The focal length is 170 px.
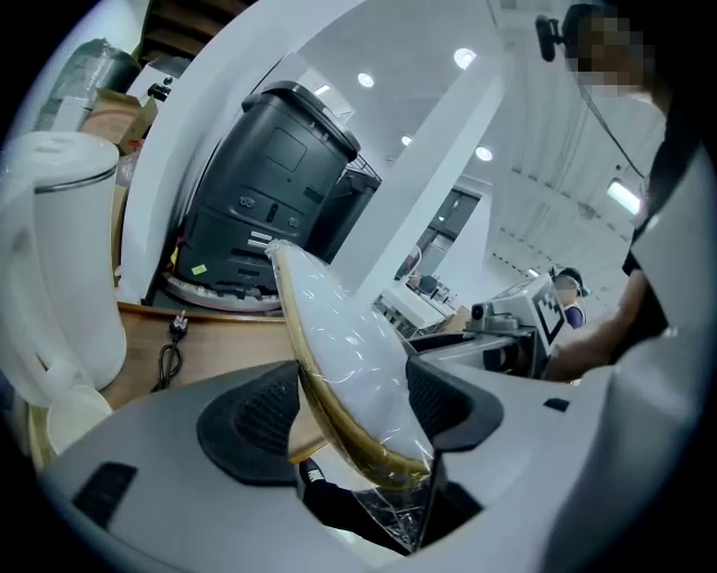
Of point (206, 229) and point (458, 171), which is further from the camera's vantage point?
point (458, 171)

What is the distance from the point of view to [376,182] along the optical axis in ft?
3.330

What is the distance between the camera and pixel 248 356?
0.274 m

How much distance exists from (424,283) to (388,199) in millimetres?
3491

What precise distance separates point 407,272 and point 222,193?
1.279 m

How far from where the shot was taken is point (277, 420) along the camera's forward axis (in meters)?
0.065

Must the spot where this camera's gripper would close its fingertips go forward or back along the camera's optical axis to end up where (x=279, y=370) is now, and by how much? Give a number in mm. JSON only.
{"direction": "back", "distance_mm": 37}

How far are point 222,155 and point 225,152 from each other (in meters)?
0.017

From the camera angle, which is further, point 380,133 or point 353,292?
point 380,133

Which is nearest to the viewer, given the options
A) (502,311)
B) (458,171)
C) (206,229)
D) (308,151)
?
(502,311)

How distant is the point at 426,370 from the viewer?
0.237ft

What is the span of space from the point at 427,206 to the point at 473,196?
656.6cm

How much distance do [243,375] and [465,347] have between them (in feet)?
0.487

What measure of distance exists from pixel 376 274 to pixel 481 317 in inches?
24.29

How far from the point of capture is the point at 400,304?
85.4 cm

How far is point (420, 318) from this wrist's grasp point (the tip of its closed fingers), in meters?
0.740

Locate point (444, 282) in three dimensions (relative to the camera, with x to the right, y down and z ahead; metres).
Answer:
(2.948, 0.020, 5.336)

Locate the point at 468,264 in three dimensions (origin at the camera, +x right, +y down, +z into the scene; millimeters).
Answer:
(3674, -571, 4944)

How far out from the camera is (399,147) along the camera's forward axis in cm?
498.9

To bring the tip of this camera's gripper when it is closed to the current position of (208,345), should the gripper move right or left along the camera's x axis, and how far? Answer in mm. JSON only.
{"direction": "left", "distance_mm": 278}

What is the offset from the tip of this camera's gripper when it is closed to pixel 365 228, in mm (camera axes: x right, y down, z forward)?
(34, -311, 683)

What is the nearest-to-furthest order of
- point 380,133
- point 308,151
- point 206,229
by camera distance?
point 206,229, point 308,151, point 380,133

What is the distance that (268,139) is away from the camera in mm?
474

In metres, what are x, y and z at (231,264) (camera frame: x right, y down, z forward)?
(-0.564, -0.078, 0.654)

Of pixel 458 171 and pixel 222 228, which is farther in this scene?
pixel 458 171

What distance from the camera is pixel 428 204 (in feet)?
2.337

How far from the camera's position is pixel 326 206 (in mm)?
1153
